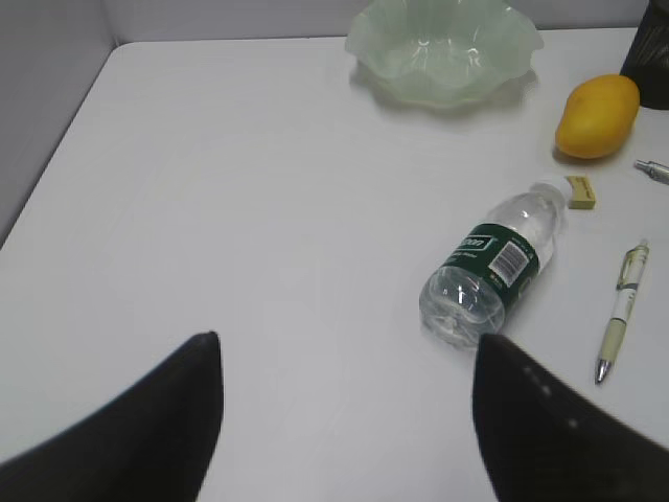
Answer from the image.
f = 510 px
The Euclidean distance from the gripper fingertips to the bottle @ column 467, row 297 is 24.6 cm.
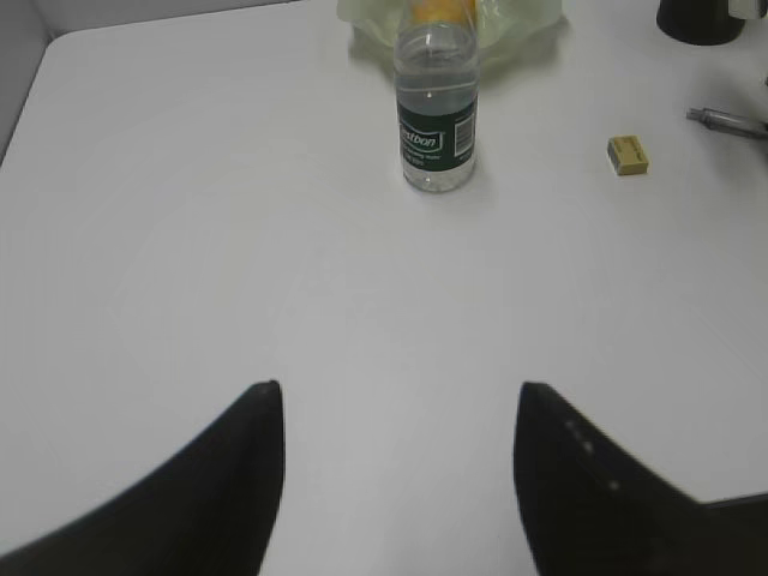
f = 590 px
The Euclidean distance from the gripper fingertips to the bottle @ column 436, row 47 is 31.4 cm.
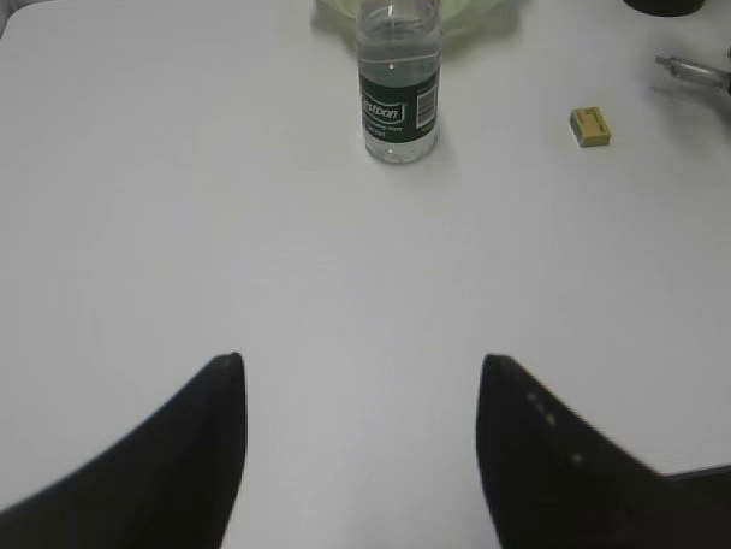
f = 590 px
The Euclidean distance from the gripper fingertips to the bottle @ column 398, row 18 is 31.2 cm.
